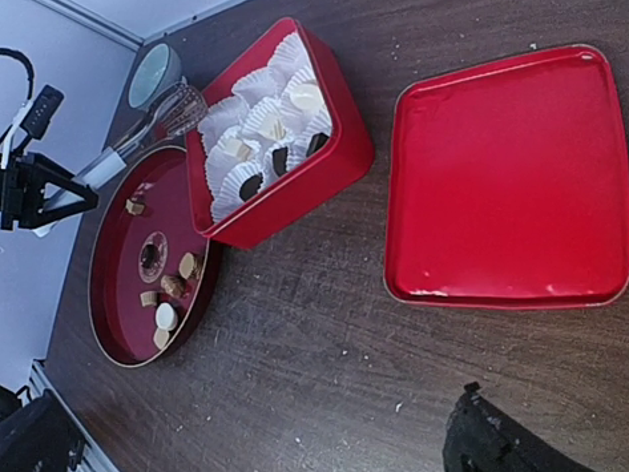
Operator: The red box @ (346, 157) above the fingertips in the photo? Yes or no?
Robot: Yes.
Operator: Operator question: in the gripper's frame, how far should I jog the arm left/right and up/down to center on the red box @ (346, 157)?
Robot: 3.1 in right, 1.5 in down.
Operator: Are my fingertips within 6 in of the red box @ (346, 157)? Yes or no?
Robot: No.
